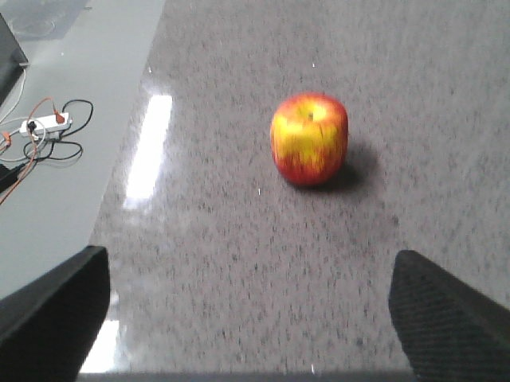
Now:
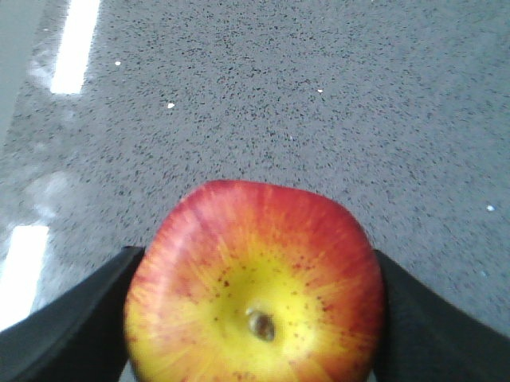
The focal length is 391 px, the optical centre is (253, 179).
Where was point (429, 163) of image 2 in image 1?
[459, 123]
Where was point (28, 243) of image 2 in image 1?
[141, 195]
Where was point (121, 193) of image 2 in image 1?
[206, 161]
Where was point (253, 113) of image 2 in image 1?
hidden
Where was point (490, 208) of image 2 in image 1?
out of view
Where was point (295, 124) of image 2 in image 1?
hidden
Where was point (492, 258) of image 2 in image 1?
out of view
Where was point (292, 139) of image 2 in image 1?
hidden
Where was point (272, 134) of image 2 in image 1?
hidden
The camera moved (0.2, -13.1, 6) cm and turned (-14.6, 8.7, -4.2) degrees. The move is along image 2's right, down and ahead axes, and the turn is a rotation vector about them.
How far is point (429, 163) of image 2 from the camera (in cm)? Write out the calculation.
In image 1: (459, 123)
Lens distortion: small
With the camera's turn undone = (459, 123) rotated by (14.6, -8.7, 4.2) degrees = (406, 36)
Disparity in y = 36 - 163 = -127 px
Pixels from centre = 36 - 179 = -143 px
Depth = (focal length · move down - pixels from centre · move ahead) / disparity = (391 · (-13.1) - (-143) · 6) / (-127) = (-5122.1 - (-858)) / (-127) = -4264.1 / (-127) = 33.6 cm
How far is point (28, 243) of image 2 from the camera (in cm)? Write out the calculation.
In image 1: (141, 195)
Lens distortion: small
With the camera's turn undone = (141, 195) rotated by (14.6, -8.7, 4.2) degrees = (72, 80)
Disparity in y = 80 - 243 = -163 px
Pixels from centre = 80 - 179 = -99 px
Depth = (focal length · move down - pixels from centre · move ahead) / disparity = (391 · (-13.1) - (-99) · 6) / (-163) = (-5122.1 - (-594)) / (-163) = -4528.1 / (-163) = 27.8 cm
